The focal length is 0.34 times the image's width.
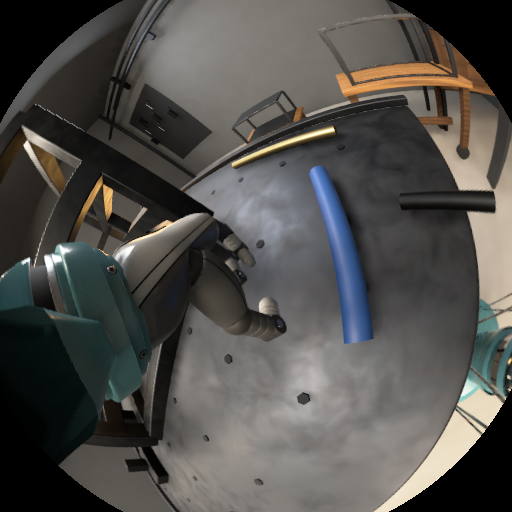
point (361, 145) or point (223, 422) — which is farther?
point (361, 145)

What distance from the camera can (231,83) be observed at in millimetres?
1684

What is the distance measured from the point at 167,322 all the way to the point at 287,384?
0.179m

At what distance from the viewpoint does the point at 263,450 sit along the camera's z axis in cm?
12.8

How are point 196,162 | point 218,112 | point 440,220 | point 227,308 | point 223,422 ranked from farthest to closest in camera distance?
point 196,162
point 218,112
point 223,422
point 440,220
point 227,308

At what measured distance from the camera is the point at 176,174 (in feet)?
12.380

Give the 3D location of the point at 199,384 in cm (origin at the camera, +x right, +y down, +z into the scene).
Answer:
(-10.5, 23.8, 24.8)

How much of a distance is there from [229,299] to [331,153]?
0.305 m

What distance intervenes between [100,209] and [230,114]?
2958 mm

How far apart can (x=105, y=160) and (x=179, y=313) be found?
14.16 inches

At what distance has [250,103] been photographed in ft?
6.638

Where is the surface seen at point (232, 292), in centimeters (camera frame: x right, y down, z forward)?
(-1.3, 1.9, 9.1)

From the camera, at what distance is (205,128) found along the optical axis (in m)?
2.655

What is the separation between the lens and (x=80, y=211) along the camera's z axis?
0.618 feet

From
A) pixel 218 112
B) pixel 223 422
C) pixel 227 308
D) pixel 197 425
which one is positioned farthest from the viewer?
pixel 218 112

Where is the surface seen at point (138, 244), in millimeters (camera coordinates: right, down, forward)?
(-49, -5, 61)

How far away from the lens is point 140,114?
223.0 centimetres

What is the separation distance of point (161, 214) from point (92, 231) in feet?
12.299

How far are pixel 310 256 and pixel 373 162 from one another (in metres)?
0.179

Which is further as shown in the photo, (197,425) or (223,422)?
(197,425)

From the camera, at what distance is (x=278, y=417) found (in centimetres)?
14.7

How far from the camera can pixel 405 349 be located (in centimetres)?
10.3

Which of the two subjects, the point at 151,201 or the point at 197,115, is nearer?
the point at 151,201
